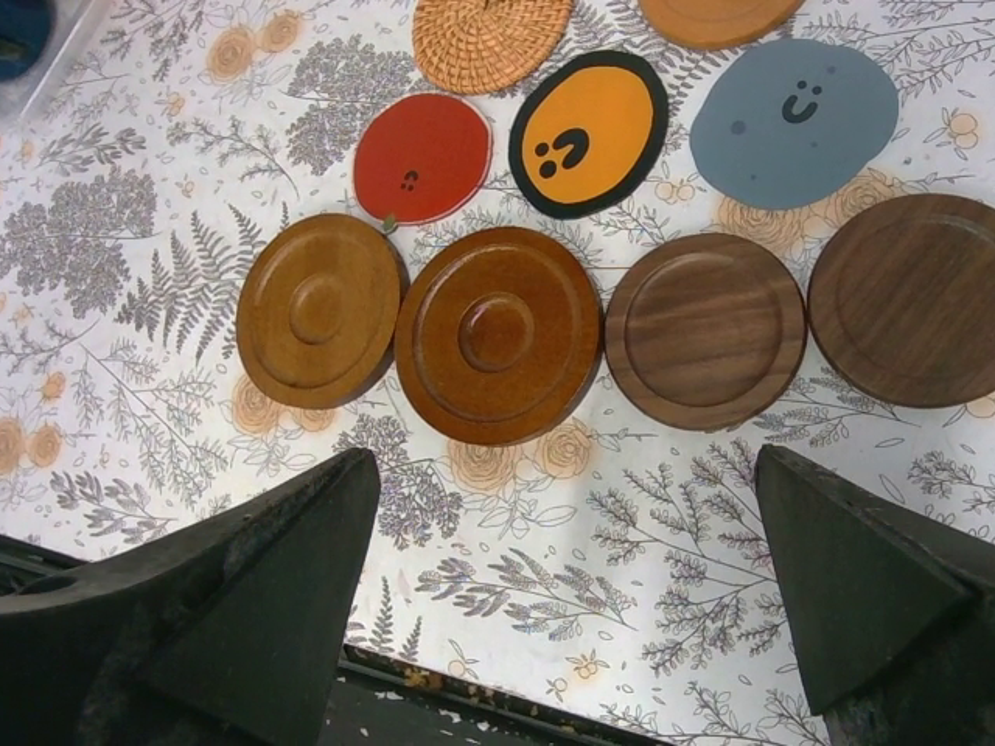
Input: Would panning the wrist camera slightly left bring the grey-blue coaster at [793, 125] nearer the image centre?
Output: No
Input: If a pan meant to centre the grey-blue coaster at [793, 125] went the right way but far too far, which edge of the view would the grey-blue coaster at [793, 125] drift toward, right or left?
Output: Left
